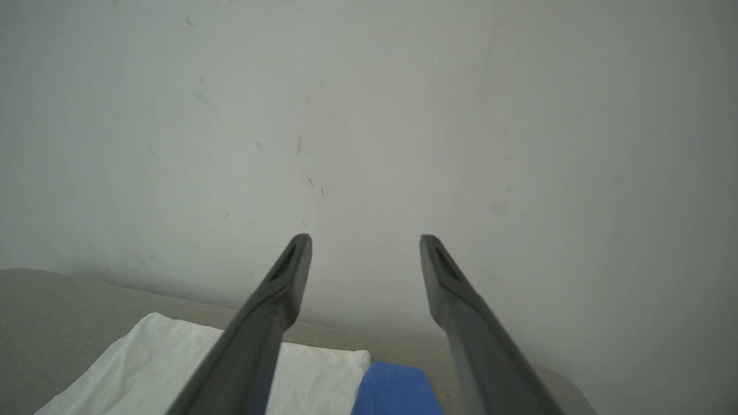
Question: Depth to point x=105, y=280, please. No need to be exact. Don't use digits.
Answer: Six hundred thirty-six millimetres

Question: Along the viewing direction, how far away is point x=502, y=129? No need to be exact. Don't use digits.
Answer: Three hundred fifty-six millimetres

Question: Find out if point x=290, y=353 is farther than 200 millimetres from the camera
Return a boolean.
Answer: True

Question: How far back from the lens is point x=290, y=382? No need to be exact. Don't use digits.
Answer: Three hundred forty-two millimetres

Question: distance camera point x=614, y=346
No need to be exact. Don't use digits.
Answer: Four hundred seventy millimetres

